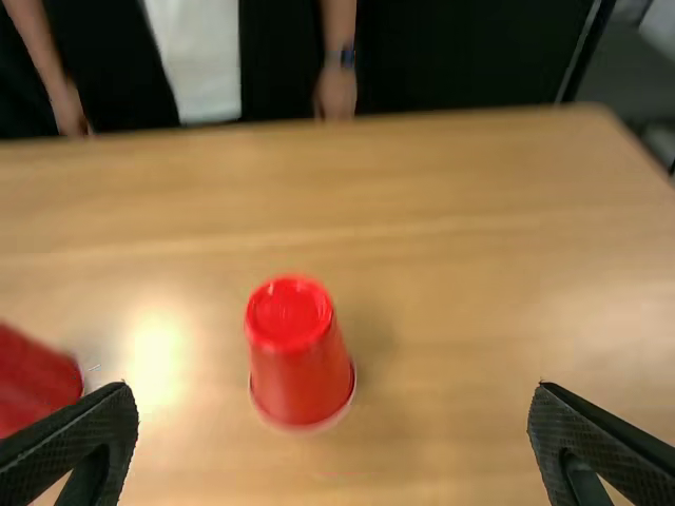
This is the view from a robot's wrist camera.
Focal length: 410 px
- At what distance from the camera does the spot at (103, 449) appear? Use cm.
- 8.3 cm
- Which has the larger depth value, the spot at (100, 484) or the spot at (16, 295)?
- the spot at (16, 295)
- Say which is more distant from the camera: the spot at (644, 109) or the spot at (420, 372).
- the spot at (644, 109)
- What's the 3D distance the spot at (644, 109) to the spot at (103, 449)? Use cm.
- 160.7 cm
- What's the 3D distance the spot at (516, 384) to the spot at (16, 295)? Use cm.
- 51.8 cm
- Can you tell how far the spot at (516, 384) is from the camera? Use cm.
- 35.8 cm
